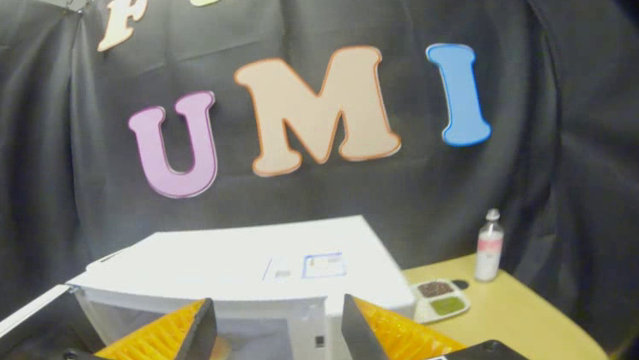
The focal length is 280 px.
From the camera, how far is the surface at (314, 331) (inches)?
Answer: 9.7 inches
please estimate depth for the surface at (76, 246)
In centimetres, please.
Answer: 58.9 centimetres
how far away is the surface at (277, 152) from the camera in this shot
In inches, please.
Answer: 26.0 inches
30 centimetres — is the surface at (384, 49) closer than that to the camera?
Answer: no
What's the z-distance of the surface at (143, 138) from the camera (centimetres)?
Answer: 64.8 centimetres
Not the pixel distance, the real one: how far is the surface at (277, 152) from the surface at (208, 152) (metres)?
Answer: 0.182 metres
